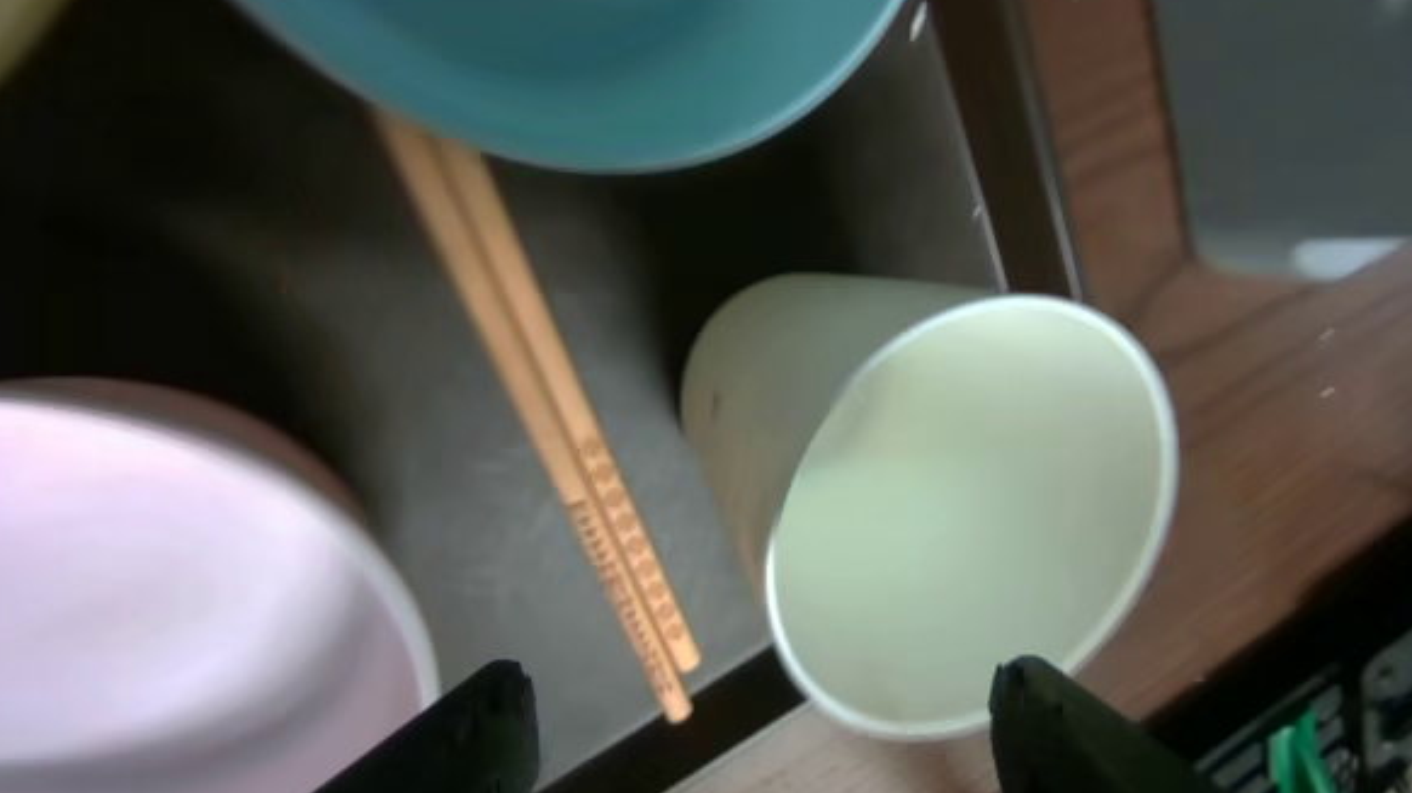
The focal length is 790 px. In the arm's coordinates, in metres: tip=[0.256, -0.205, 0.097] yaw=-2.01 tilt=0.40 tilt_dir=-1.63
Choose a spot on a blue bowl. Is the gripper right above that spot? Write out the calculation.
Blue bowl: at (576, 76)
Going straight down, the gripper lands at: (598, 442)
Error right in the picture ≈ -0.003 m
Error up in the picture ≈ 0.077 m
Picture right, in the arm's axes = (cos(yaw), sin(yaw)) = (cos(-2.01), sin(-2.01)) = (-0.425, -0.905)
Picture up, in the arm's axes = (-sin(yaw), cos(yaw)) = (0.905, -0.425)
Move = error right × picture right + error up × picture up = -0.003 × (-0.425, -0.905) + 0.077 × (0.905, -0.425) = (0.071, -0.030) m
Goal = tip + move = (0.256, -0.205) + (0.071, -0.030) = (0.327, -0.235) m
Distance to move = √(0.071² + (-0.030)²) = 0.077 m
Lined up (within 0.02 m)? 0.077 ≥ 0.02, so no
